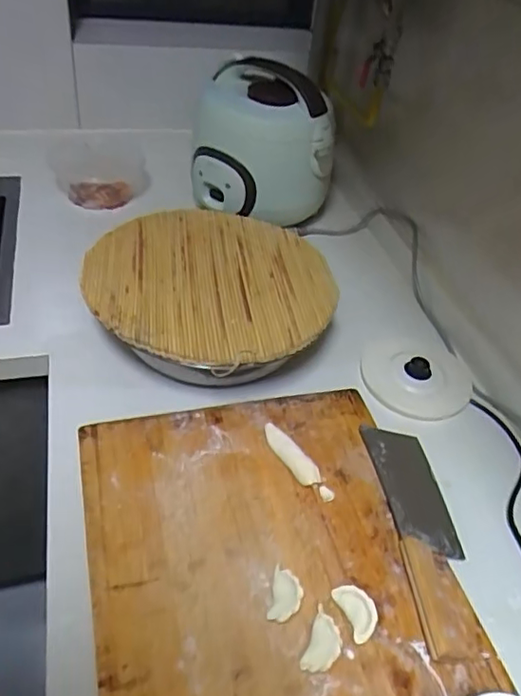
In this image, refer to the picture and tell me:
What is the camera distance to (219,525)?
1.980 feet

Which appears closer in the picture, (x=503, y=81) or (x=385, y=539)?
(x=385, y=539)

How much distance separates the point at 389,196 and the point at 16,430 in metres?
0.760

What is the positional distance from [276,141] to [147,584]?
69.5 centimetres

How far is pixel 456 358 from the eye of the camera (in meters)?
0.810

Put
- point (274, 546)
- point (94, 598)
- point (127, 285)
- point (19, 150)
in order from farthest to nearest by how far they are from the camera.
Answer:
1. point (19, 150)
2. point (127, 285)
3. point (274, 546)
4. point (94, 598)

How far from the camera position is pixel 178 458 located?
2.152 feet

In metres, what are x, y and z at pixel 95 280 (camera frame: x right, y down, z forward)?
(-0.223, -0.091, 0.776)

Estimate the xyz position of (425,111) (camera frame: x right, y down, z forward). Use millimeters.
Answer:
(268, -384, 931)

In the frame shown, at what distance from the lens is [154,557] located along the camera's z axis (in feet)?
1.863

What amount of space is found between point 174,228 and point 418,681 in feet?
2.135

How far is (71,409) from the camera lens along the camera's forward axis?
73.3 cm

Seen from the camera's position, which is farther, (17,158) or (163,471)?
(17,158)

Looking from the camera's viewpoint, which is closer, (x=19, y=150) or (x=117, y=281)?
(x=117, y=281)

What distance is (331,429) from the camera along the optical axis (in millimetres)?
713

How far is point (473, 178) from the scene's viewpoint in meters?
1.041

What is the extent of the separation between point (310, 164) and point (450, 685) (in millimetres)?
761

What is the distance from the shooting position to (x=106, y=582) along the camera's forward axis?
54.8cm

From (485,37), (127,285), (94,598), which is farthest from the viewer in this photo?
(485,37)

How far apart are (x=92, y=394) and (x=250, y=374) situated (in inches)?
8.15

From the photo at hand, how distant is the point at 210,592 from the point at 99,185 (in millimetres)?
787

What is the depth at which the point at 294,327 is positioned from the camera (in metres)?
0.716

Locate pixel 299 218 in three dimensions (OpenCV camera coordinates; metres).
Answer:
(0.074, -0.246, 1.094)
